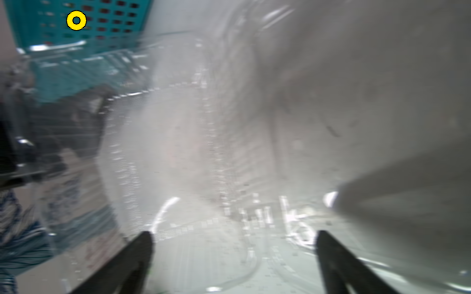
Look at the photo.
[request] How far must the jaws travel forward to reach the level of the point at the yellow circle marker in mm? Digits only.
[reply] 139
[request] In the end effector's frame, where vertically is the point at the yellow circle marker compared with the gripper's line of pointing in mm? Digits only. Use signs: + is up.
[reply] 119
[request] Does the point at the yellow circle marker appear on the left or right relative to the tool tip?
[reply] left
